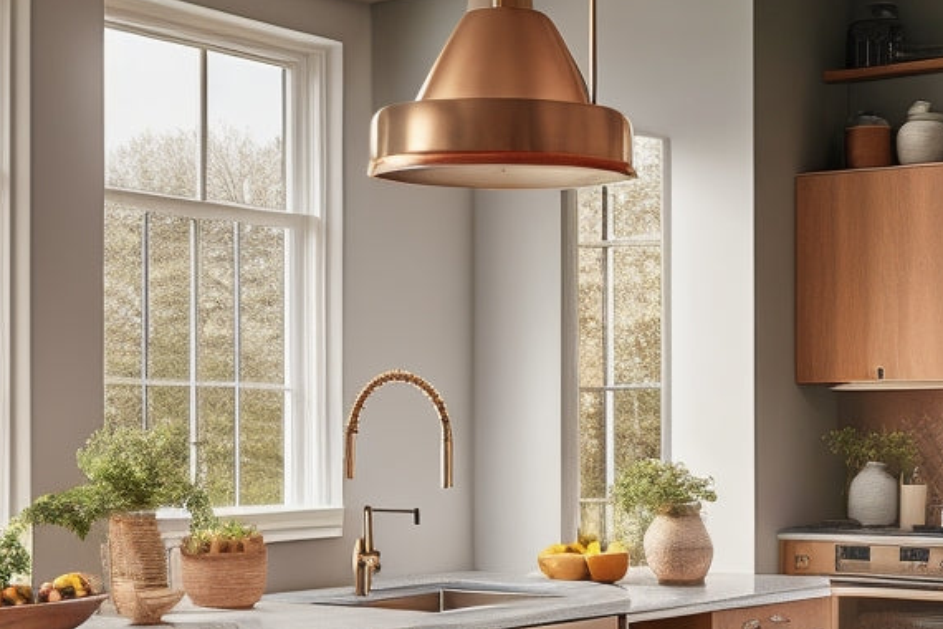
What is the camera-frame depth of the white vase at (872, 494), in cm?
719.1
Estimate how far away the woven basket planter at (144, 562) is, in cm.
402.0
